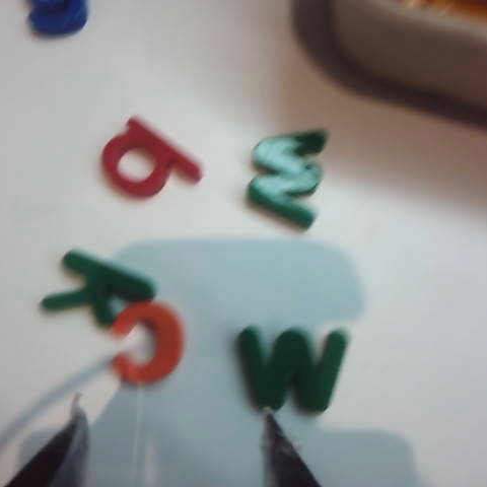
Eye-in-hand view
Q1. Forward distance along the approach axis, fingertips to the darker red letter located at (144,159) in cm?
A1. about 8.9 cm

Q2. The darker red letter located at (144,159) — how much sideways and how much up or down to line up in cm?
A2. 1.8 cm to the left / 2.2 cm up

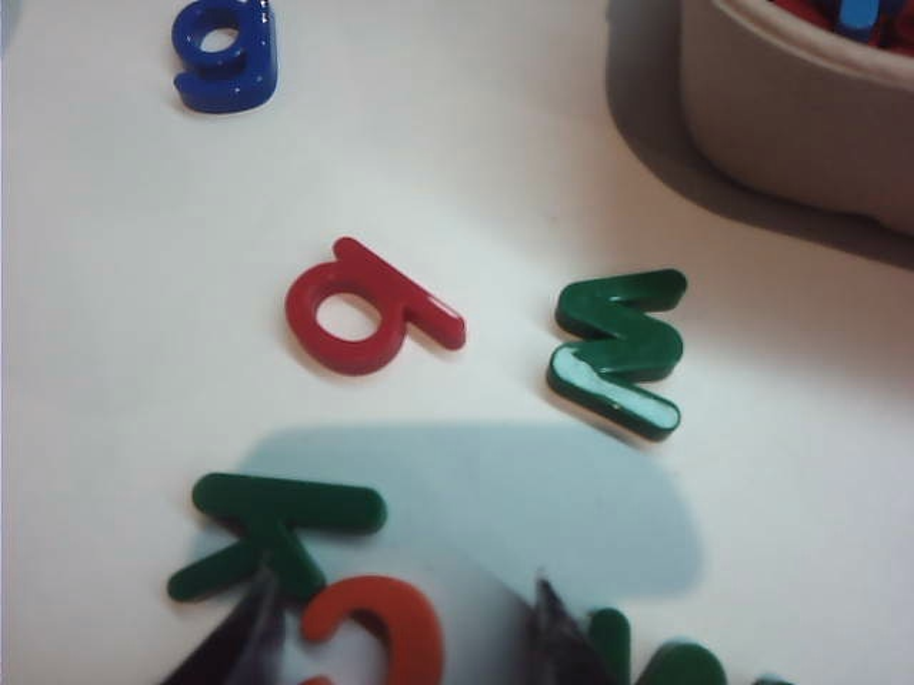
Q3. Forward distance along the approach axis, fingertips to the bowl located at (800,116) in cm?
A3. about 4.5 cm

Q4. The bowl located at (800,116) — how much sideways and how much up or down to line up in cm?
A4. 6.1 cm to the right / 5.8 cm up

